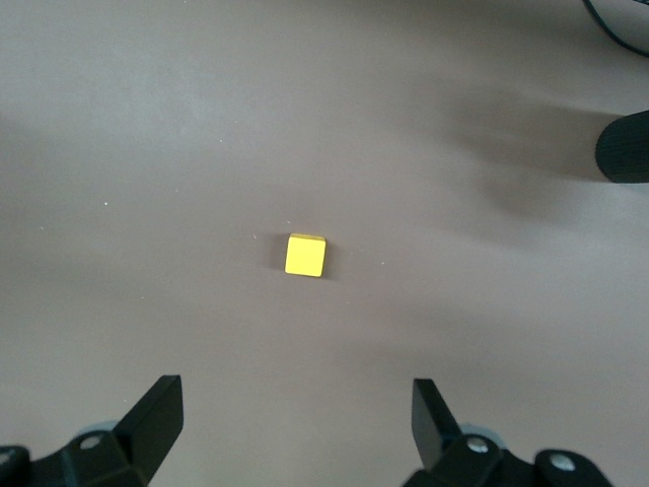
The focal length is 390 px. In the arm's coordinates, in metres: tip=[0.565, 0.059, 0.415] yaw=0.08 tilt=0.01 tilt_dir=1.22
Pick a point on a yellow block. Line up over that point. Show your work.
Yellow block: at (305, 253)
Spot straight below the gripper: (315, 259)
Offset right in the image ≈ -0.013 m
Offset up in the image ≈ 0.009 m
Image right, in the arm's axes = (cos(yaw), sin(yaw)) = (cos(0.08), sin(0.08)) = (0.997, 0.080)
Image up, in the arm's axes = (-sin(yaw), cos(yaw)) = (-0.080, 0.997)
Move = offset right * image right + offset up * image up = -0.013 * (0.997, 0.080) + 0.009 * (-0.080, 0.997) = (-0.014, 0.008) m
Goal = tip + move = (0.565, 0.059) + (-0.014, 0.008) = (0.551, 0.067) m
Length of the move = sqrt((-0.014)^2 + 0.008^2) = 0.016 m
Already lined up (within 0.02 m)? 0.016 < 0.02, so yes
